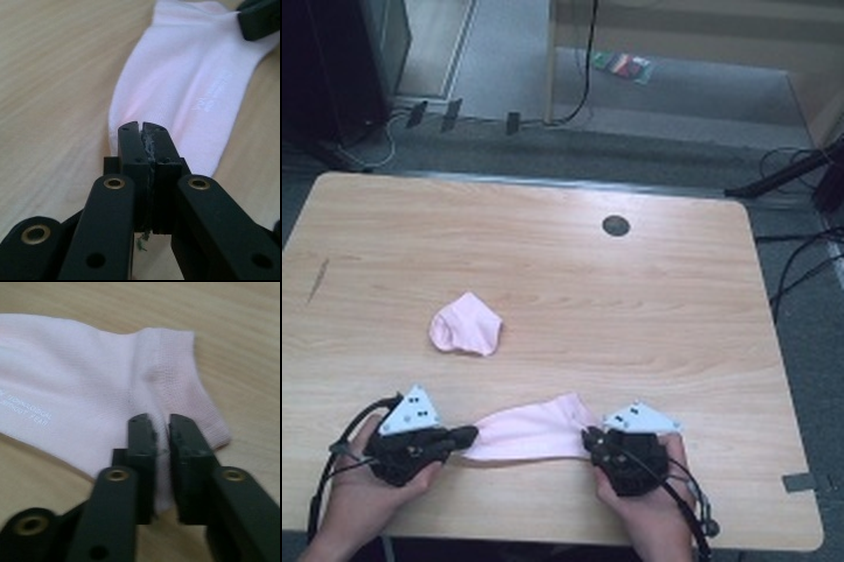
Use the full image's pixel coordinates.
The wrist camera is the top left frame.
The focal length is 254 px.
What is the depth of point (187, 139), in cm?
12.2
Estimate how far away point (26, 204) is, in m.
0.11
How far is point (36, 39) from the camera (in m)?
0.16
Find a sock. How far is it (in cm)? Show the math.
Pixel: (186, 82)
Edges: (128, 57), (237, 112)
Size in pixels = sqrt((237 - 128)^2 + (112 - 57)^2) = 122 px
Physical size ≈ 7.0 cm
Depth = focal length * physical size / size in pixels = 254 * 7.0 / 122 = 14.6 cm
